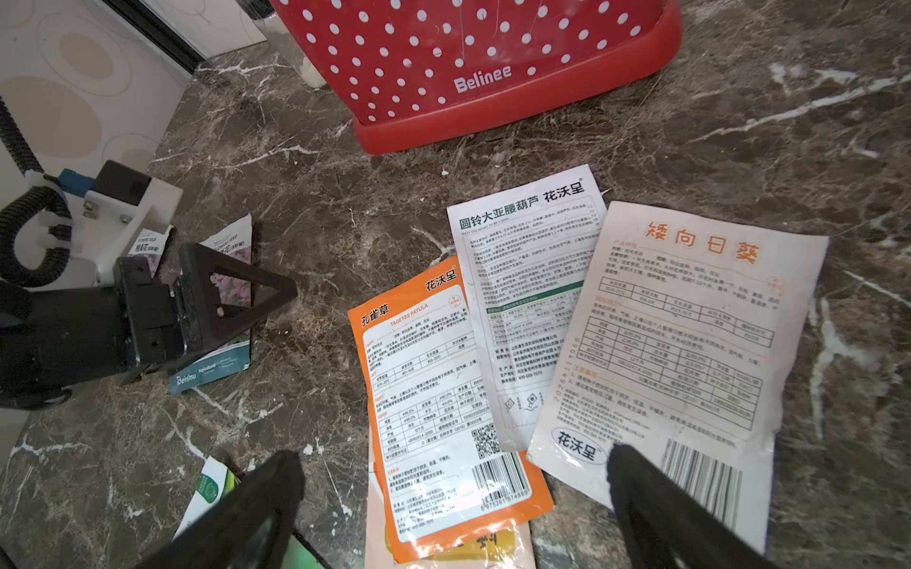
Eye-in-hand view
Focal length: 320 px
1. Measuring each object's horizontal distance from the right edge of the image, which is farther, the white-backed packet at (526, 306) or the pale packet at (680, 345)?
the white-backed packet
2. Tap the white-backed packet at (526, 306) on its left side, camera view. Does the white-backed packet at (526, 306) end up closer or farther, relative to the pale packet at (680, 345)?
closer
